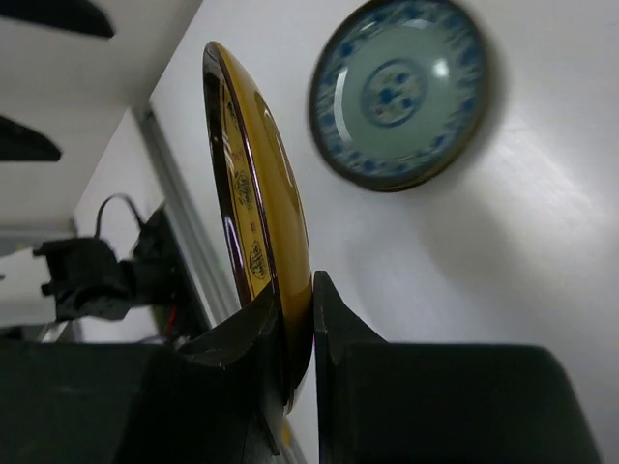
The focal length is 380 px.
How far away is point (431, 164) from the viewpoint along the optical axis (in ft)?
0.89

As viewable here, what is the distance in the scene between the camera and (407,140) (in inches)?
11.44

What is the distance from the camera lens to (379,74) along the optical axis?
12.10 inches

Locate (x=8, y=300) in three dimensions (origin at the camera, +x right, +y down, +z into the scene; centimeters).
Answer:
(-28.4, 6.5, 34.4)

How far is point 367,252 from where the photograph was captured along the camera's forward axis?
12.85 inches

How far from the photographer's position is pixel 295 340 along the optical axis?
4.21 inches

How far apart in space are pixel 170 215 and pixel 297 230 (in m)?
0.44

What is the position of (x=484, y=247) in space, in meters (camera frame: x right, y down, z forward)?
(0.117, 0.013, 0.267)

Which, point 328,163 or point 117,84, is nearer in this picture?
point 328,163

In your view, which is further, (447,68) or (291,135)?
(291,135)

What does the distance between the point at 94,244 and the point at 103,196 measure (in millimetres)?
268

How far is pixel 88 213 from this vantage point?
2.254 feet

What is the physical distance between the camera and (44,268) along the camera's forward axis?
0.38 meters

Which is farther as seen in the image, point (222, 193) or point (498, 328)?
point (498, 328)

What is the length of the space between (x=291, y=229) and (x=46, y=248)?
39.4 cm

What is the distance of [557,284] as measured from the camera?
239mm

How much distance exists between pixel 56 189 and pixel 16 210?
2.90 inches

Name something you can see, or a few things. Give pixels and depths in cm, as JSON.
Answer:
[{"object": "plate", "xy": [256, 184], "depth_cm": 10.9}]
